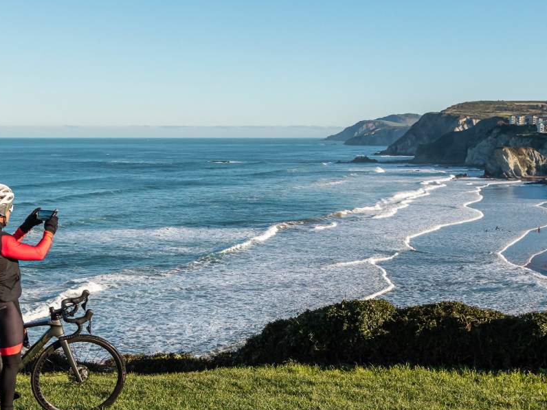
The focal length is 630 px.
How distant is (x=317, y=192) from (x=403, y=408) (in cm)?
5915

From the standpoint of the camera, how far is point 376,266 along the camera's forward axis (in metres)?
28.1

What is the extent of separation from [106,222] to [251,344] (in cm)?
3281

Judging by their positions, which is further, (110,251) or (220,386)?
(110,251)

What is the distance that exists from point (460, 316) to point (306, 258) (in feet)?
63.3

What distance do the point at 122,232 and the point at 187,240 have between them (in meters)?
5.19

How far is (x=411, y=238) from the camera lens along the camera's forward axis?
36.3m

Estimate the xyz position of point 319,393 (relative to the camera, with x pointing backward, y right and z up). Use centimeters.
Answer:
(-792, 59, -240)

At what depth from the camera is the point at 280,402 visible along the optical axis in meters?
7.40

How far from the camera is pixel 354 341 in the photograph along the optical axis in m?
11.0

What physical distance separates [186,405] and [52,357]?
2233 mm

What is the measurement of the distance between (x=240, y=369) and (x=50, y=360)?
9.69 feet

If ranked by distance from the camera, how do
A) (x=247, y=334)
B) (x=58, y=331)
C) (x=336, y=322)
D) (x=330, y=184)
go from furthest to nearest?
(x=330, y=184) > (x=247, y=334) > (x=336, y=322) > (x=58, y=331)

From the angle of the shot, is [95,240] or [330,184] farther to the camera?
[330,184]

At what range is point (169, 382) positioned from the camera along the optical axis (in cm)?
870

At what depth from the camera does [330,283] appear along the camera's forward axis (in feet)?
81.3

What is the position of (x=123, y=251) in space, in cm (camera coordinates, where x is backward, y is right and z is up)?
(-3256, -783, -242)

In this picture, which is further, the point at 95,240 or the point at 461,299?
the point at 95,240

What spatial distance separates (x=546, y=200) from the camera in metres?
61.4

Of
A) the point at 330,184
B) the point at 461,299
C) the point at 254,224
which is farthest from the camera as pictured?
the point at 330,184

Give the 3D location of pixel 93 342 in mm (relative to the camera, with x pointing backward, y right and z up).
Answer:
(-6399, -1859, -1419)

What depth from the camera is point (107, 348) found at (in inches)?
265

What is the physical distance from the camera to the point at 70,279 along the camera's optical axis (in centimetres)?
2587
